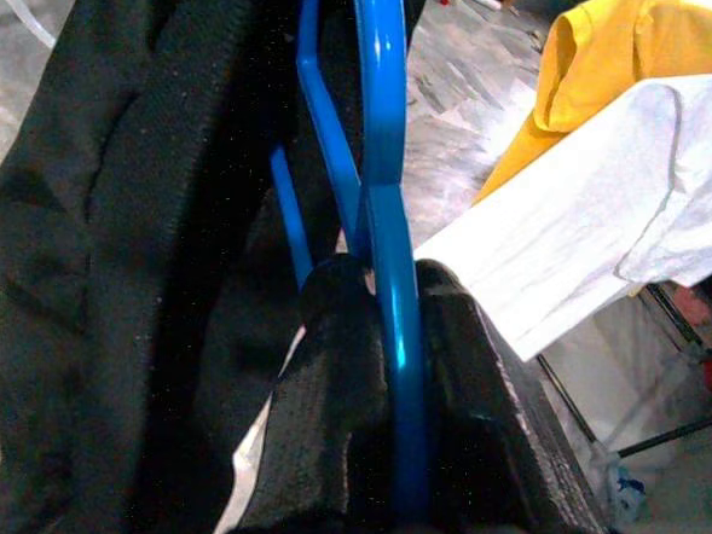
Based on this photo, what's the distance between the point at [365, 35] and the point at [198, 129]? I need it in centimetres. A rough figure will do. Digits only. 4
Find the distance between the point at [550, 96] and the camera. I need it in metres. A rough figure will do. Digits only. 0.55
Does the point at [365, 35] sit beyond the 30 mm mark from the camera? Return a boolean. True
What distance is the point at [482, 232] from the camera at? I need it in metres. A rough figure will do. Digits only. 0.67
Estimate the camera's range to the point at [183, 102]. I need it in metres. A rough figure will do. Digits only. 0.10
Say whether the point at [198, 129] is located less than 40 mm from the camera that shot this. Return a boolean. False
